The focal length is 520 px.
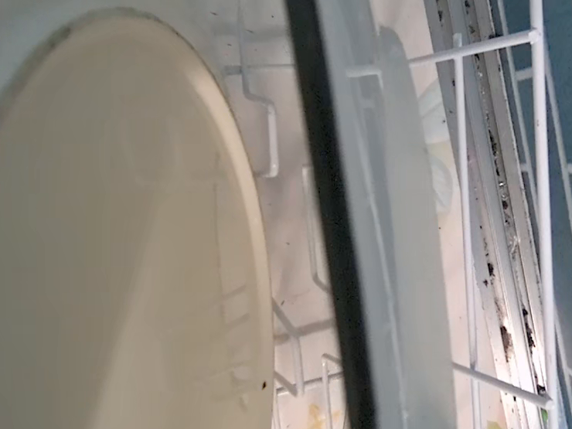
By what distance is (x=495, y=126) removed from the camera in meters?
0.341

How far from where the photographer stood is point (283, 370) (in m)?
0.292

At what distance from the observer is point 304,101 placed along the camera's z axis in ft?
0.184

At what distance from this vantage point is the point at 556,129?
0.314 metres

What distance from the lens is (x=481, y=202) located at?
33.4 cm

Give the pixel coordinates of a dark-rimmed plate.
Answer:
(332, 126)

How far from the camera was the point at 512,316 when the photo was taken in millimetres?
347

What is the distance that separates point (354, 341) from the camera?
0.060m
